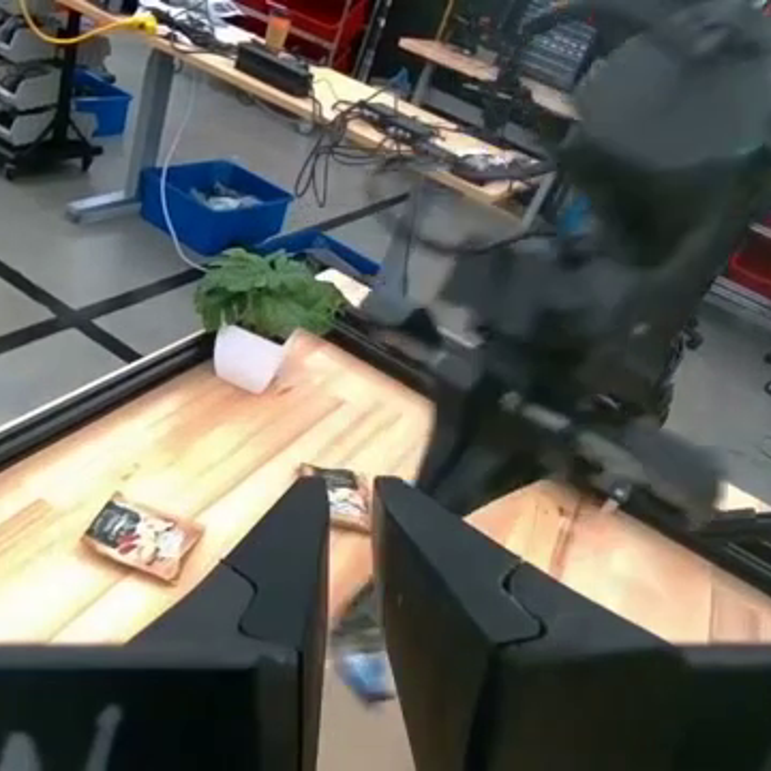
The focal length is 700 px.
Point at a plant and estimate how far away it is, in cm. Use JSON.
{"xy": [262, 292], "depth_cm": 63.3}
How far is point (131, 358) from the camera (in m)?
2.192
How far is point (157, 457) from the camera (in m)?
0.584
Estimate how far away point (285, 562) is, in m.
0.075
